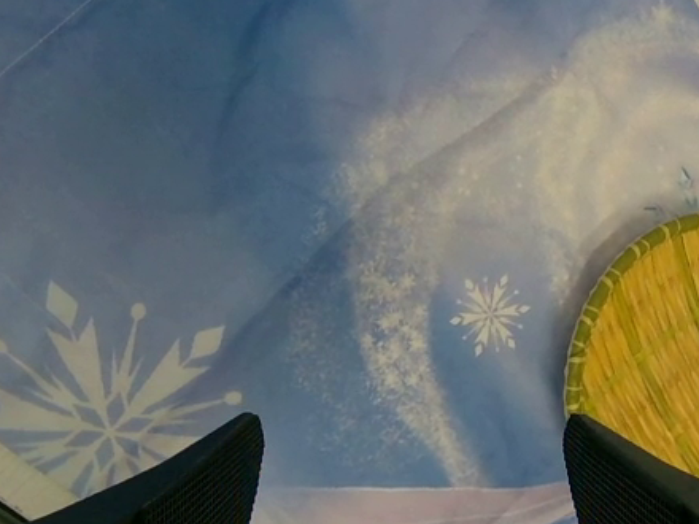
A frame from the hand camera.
(1) How far past the fingertips, in the pointing direction, is the round yellow woven plate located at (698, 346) (m)? Number only.
Solution: 0.148
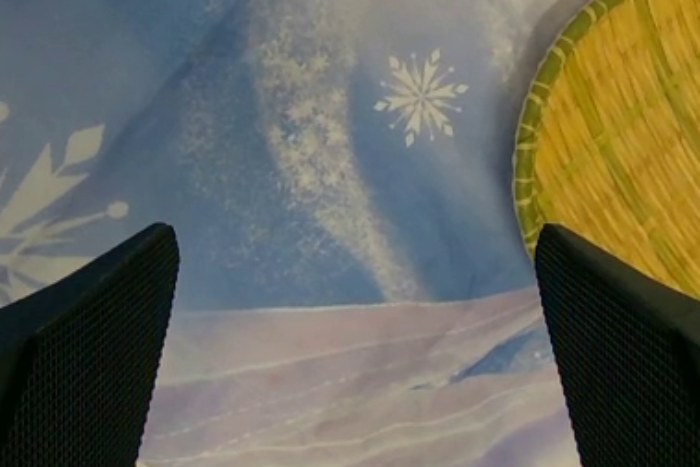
(2) How far past the fingertips, in the pointing direction, is the round yellow woven plate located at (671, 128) (m)? Number only.
Solution: 0.152
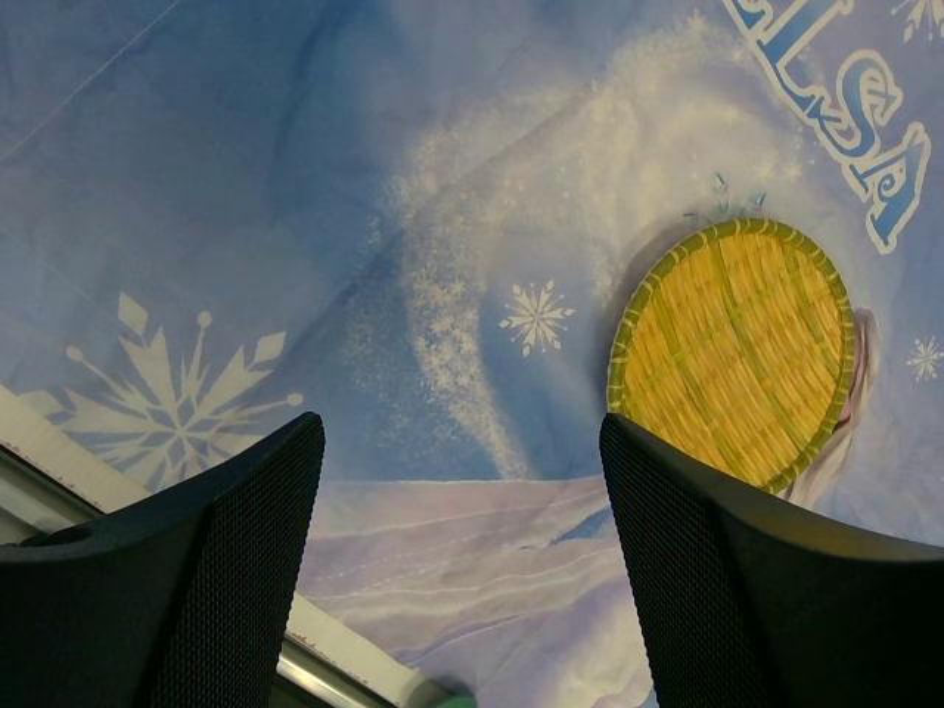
(3) How far past the fingertips, in the pointing direction, is the round yellow woven plate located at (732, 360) (m)? Number only.
Solution: 0.141
